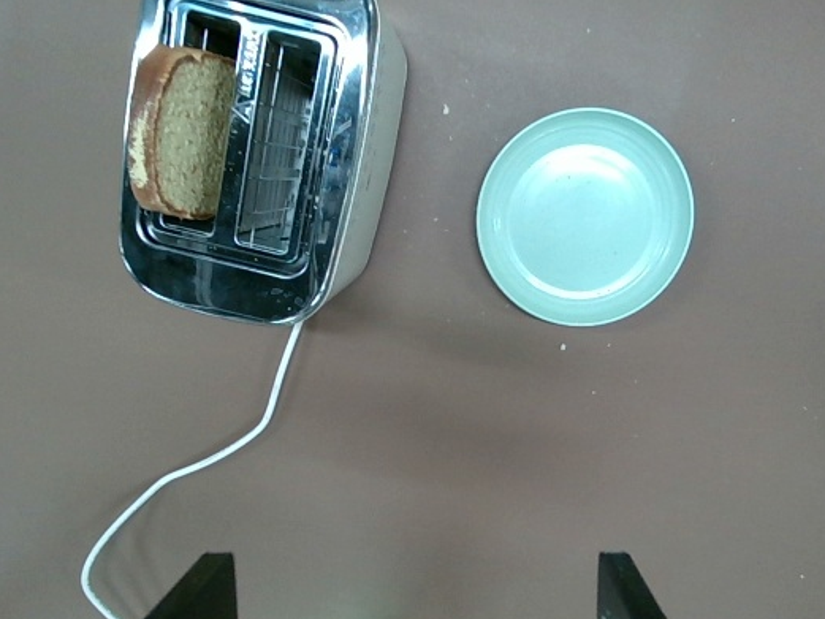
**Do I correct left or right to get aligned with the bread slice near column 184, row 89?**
Left

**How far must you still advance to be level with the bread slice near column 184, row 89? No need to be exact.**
~22 centimeters

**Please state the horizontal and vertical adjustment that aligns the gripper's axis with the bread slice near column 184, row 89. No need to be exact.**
Left by 16 centimeters, then up by 19 centimeters

